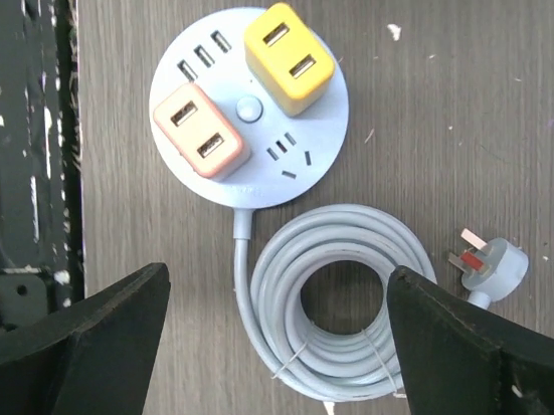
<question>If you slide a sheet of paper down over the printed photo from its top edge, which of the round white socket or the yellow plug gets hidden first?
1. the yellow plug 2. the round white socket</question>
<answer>1</answer>
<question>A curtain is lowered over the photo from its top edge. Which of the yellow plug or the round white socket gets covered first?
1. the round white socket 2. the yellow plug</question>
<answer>2</answer>
